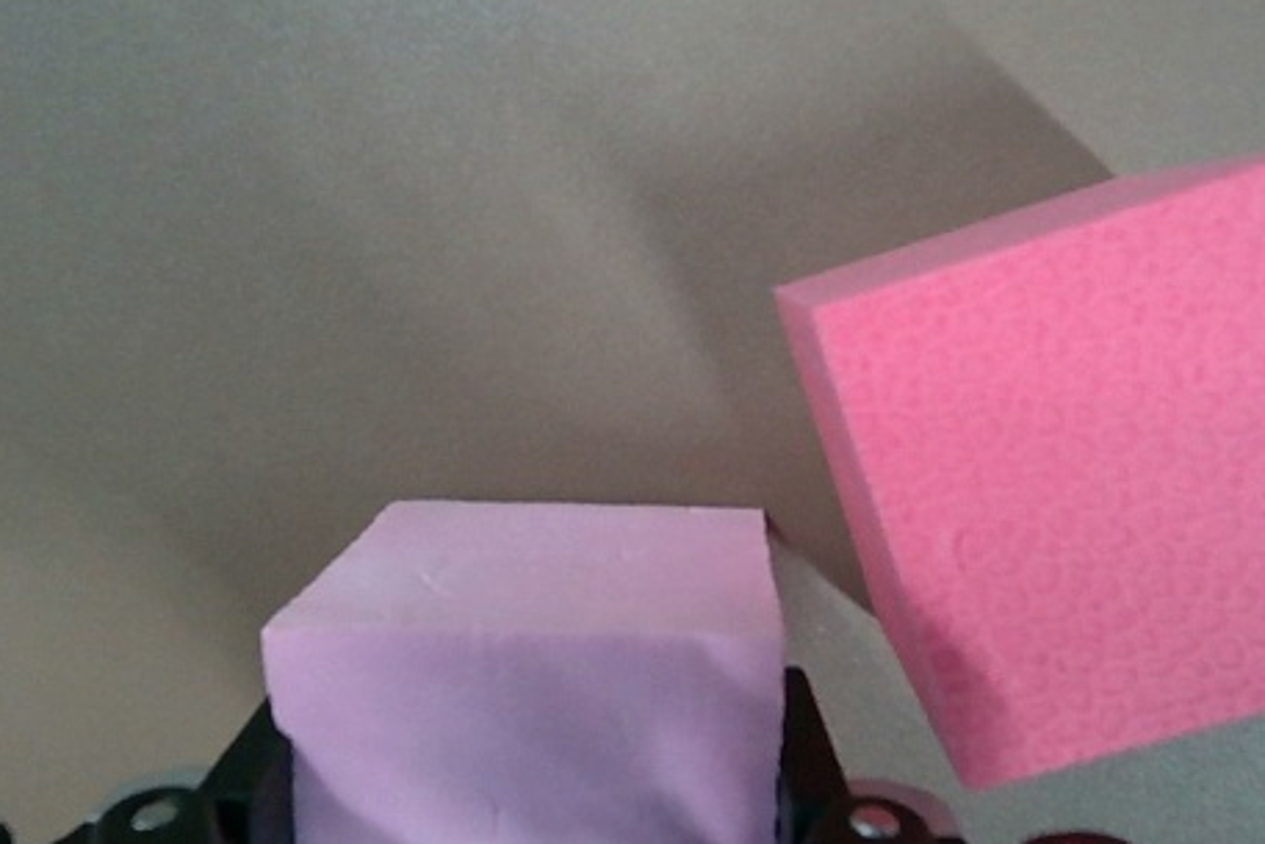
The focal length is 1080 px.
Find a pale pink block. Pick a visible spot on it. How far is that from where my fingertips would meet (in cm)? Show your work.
Where the fingertips would meet: pixel (547, 746), depth ≈ 16.4 cm
Pale pink block: pixel (524, 759), depth ≈ 12.6 cm
Forward = object depth - fingertip depth = 12.6 - 16.4 = -3.8 cm
Right of the fingertips ≈ 0.0 cm
Down from the fingertips ≈ -1.3 cm
Total distance = sqrt(forward^2 + right^2 + down^2) = sqrt((-3.8)^2 + 0.0^2 + (-1.3)^2) = 4.0 cm
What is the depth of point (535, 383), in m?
0.184
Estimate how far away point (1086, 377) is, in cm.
11.7
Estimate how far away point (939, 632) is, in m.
0.121
